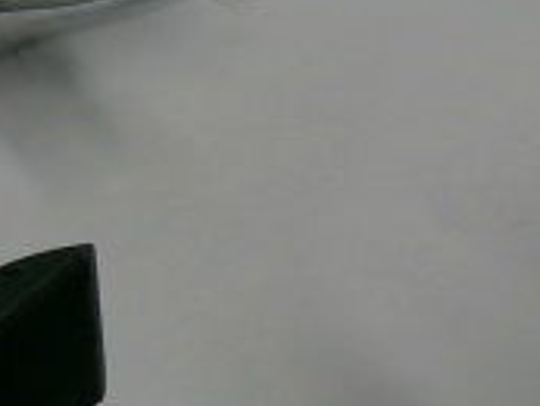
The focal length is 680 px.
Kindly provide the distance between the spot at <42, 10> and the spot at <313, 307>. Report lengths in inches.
about 11.7 inches

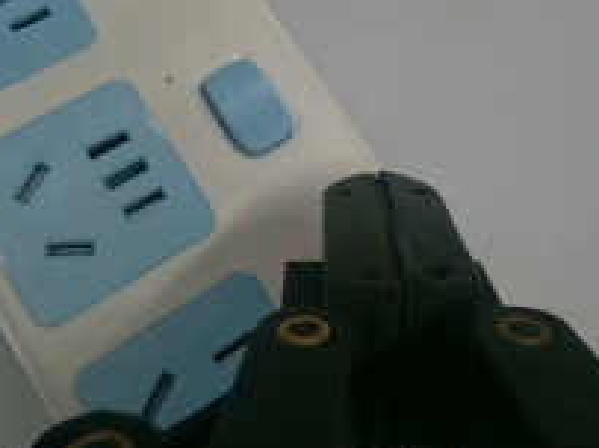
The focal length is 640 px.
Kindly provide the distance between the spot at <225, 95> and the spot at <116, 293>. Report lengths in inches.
about 1.6 inches

